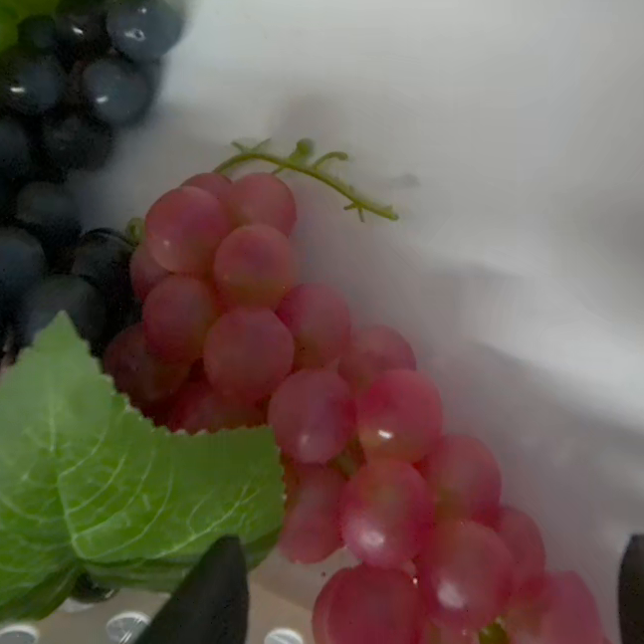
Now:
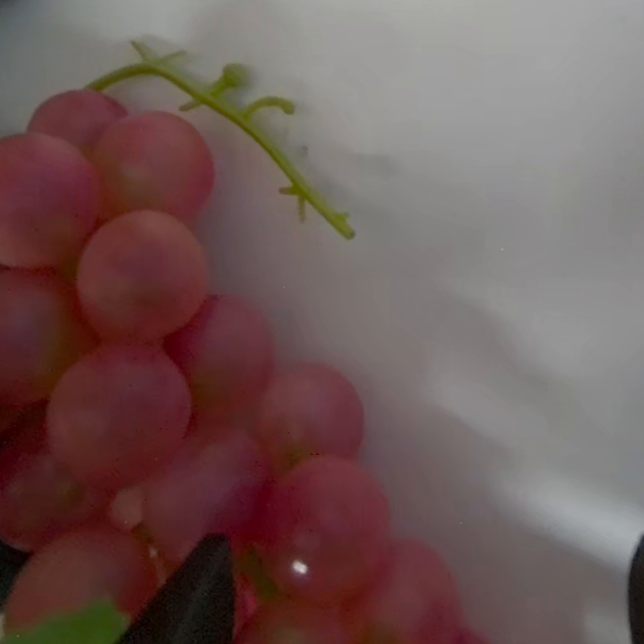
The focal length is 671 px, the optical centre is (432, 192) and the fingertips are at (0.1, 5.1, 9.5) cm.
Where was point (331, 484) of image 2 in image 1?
[400, 383]
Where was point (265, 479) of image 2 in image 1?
[350, 396]
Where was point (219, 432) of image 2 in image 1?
[317, 367]
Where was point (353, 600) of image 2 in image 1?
[425, 460]
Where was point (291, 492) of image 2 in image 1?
[372, 389]
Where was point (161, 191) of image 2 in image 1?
[265, 219]
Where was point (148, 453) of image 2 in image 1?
[272, 372]
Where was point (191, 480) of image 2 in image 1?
[302, 396]
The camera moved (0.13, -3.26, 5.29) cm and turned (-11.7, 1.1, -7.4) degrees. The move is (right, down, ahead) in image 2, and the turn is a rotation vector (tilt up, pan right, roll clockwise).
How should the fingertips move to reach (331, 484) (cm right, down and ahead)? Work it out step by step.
Same point in image 1: (400, 383)
Lens distortion: small
Without the rotation = (400, 383) rotated by (11.7, -1.1, 7.4) degrees = (374, 235)
Parallax in y = 235 - 484 = -249 px
Pixels from centre = 235 - 192 = 43 px
Depth = (focal length * move down - pixels from centre * move ahead) / parallax = (671 * (-3.26) - 43 * 5.29) / (-249) = (-2187.46 - 227.47) / (-249) = -2414.93 / (-249) = 9.7 cm
Right of the camera: about -1.5 cm
Down from the camera: about 3.9 cm
Offset = (right, down, depth) - fingertips = (-1.5, 3.9, 9.7) - (0.1, 5.1, 9.5) = (-1.6, -1.2, 0.2) cm
Would the fingertips close on that exact spot? maybe
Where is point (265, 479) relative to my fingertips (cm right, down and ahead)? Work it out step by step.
Same point in image 1: (350, 396)
Lens distortion: small
Without the rotation = (350, 396) rotated by (11.7, -1.1, 7.4) degrees = (324, 241)
Parallax in y = 241 - 479 = -238 px
Pixels from centre = 241 - 192 = 49 px
Depth = (focal length * move down - pixels from centre * move ahead) / parallax = (671 * (-3.26) - 49 * 5.29) / (-238) = (-2187.46 - 259.21) / (-238) = -2446.67 / (-238) = 10.3 cm
Right of the camera: about -2.6 cm
Down from the camera: about 4.1 cm
Offset = (right, down, depth) - fingertips = (-2.6, 4.1, 10.3) - (0.1, 5.1, 9.5) = (-2.7, -1.0, 0.8) cm
Would the fingertips close on that exact spot? maybe
